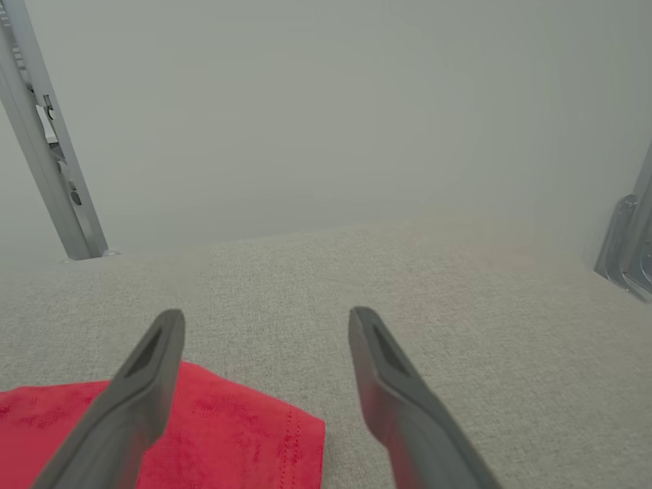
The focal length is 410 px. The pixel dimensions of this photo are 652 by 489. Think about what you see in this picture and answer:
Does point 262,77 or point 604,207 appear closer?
point 262,77

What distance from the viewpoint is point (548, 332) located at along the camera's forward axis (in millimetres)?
268

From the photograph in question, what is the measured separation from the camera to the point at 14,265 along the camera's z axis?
1.987ft

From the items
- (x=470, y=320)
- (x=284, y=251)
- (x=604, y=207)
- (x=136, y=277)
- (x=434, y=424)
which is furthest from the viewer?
(x=604, y=207)

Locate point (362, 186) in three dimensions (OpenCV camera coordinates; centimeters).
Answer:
(5.5, -9.0, 67.2)

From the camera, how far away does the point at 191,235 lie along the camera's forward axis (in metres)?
0.66

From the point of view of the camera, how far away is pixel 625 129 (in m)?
0.71

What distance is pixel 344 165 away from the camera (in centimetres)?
65.3

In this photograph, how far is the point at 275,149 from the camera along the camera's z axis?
62.2cm

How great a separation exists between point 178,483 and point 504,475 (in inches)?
5.48

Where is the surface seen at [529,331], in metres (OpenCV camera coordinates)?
(0.124, 0.054, 0.267)

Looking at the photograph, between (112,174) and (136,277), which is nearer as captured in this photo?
(136,277)

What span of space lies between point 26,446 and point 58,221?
0.53 meters

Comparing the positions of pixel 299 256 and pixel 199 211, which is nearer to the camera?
pixel 299 256

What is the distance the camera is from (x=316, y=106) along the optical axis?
1.992ft

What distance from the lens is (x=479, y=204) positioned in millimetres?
720

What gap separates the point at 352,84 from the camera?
0.60 m

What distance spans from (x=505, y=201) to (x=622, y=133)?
191mm

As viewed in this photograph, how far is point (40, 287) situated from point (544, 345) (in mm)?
383

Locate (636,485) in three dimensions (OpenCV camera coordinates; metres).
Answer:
(0.132, 0.102, 0.180)

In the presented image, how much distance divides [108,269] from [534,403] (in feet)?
1.10

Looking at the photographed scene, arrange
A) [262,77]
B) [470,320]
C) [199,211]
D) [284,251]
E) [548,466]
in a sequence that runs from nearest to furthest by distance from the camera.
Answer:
1. [548,466]
2. [470,320]
3. [284,251]
4. [262,77]
5. [199,211]

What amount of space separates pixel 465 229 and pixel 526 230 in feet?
0.18
